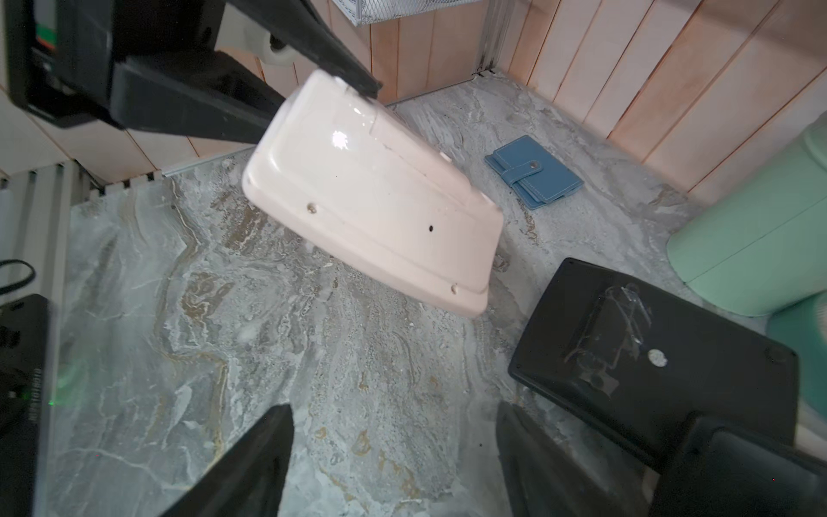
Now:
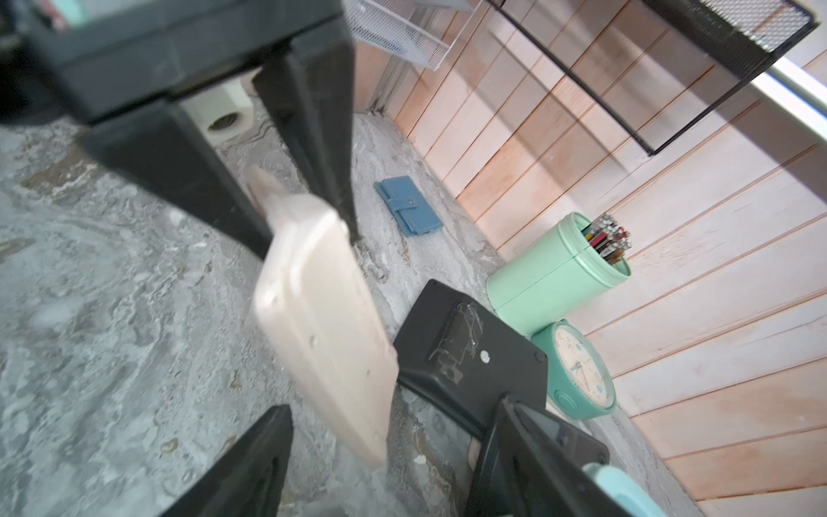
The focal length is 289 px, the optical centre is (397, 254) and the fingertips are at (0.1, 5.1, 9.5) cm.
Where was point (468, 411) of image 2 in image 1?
[631, 430]
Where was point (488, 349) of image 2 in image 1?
[662, 347]
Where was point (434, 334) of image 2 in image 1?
[572, 330]
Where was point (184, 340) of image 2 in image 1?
[323, 347]
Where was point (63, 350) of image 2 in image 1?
[255, 358]
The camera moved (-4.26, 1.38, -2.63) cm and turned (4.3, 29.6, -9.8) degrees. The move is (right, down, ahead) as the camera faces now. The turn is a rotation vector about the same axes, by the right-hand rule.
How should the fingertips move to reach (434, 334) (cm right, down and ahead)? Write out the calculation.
Same point in image 1: (572, 330)
Lens distortion: small
Corrected for the turn = (572, 330) rotated by (-4.3, -29.6, 9.8) degrees = (393, 355)
Shift in x = 393 - 434 = -41 px
Pixels from centre = 393 - 397 = -4 px
Depth = (focal length · move right - pixels from centre · move ahead) / shift = (289 · (-4.26) - (-4) · (-2.63)) / (-41) = (-1231.14 - 10.52) / (-41) = -1241.66 / (-41) = 30.3 cm
Right of the camera ≈ 4.0 cm
Down from the camera ≈ 7.8 cm
Offset = (right, down, depth) - fingertips = (4.0, 7.8, 30.3) - (0.1, 5.1, 9.5) = (3.9, 2.7, 20.8) cm
Would closing now pinch that exact spot? no
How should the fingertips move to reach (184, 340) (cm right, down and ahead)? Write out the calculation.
Same point in image 1: (323, 347)
Lens distortion: small
Corrected for the turn = (323, 347) rotated by (-4.3, -29.6, 9.8) degrees = (85, 376)
Shift in x = 85 - 184 = -99 px
Pixels from centre = 85 - 397 = -312 px
Depth = (focal length · move right - pixels from centre · move ahead) / shift = (289 · (-4.26) - (-312) · (-2.63)) / (-99) = (-1231.14 - 820.56) / (-99) = -2051.7 / (-99) = 20.7 cm
Right of the camera ≈ -15.2 cm
Down from the camera ≈ 5.7 cm
Offset = (right, down, depth) - fingertips = (-15.2, 5.7, 20.7) - (0.1, 5.1, 9.5) = (-15.3, 0.6, 11.2) cm
Would closing now pinch that exact spot? no
